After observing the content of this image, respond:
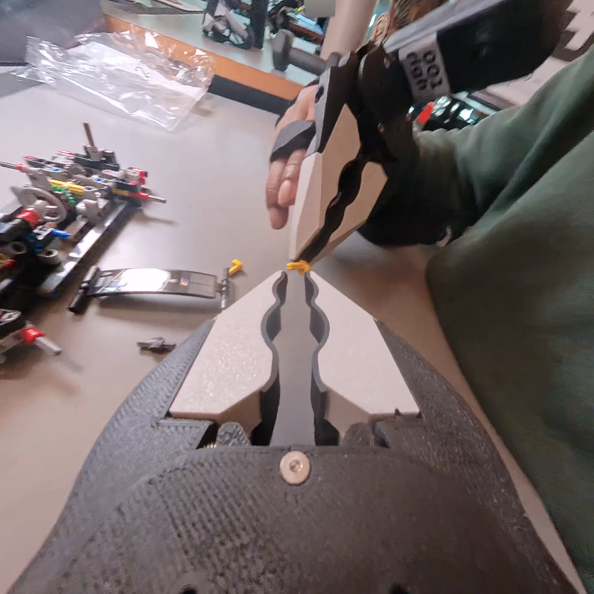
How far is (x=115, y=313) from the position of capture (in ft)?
0.58

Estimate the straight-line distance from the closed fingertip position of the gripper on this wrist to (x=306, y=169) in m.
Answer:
0.06

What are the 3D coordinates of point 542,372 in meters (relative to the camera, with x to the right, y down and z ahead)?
(0.184, 0.057, 0.188)

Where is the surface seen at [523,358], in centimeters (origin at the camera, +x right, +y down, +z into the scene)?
(18.2, 4.9, 19.9)

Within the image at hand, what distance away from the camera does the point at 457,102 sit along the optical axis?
2.57 metres

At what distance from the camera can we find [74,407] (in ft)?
0.45

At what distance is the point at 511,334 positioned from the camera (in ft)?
0.69

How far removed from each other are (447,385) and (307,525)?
5.3cm

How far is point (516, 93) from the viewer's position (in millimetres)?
490

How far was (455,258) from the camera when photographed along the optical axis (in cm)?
27.7

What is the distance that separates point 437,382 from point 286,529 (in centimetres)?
5.4

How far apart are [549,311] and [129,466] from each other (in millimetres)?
271

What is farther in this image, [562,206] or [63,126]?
[63,126]

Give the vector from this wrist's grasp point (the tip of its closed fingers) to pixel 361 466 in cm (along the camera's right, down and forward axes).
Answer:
(1.3, 4.9, -10.2)

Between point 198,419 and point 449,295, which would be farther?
point 449,295

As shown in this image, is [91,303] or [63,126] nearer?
[91,303]

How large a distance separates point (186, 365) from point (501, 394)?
0.814 feet

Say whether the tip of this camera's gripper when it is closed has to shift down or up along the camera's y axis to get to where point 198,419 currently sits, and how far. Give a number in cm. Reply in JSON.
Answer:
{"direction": "down", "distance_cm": 4.5}

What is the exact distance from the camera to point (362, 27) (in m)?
0.55

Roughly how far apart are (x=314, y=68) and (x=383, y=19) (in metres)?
1.28

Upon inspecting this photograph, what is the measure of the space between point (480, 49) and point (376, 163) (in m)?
0.07

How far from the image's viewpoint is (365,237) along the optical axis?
13.09 inches

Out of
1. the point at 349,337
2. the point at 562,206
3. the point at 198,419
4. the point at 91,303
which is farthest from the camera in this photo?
the point at 562,206

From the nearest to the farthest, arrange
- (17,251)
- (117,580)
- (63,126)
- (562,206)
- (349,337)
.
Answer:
1. (117,580)
2. (349,337)
3. (17,251)
4. (562,206)
5. (63,126)

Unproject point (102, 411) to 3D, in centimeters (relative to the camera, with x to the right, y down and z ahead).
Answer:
(-10.9, 6.4, 14.0)

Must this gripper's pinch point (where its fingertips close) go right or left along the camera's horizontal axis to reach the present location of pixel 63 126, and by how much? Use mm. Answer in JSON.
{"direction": "left", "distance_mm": 288}

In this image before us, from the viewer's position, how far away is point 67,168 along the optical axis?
0.22 m
